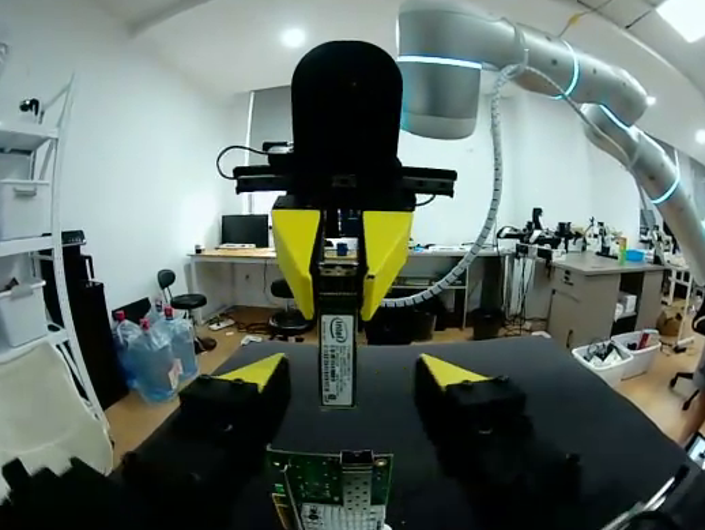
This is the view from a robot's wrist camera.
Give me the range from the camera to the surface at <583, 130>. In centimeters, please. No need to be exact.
232 cm
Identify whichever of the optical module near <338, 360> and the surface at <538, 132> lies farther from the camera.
the surface at <538, 132>
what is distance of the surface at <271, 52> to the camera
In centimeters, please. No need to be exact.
199 cm
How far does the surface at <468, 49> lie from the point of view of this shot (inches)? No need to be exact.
8 in
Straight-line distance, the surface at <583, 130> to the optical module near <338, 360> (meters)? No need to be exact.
3.92 m
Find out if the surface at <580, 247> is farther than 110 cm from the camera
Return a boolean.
true
